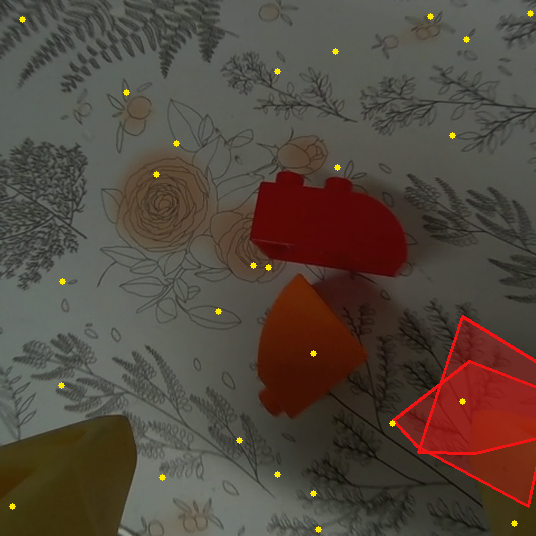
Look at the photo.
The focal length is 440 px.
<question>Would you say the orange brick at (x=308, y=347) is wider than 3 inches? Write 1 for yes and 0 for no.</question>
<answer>0</answer>
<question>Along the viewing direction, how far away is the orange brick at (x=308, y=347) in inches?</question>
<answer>~4.9 inches</answer>
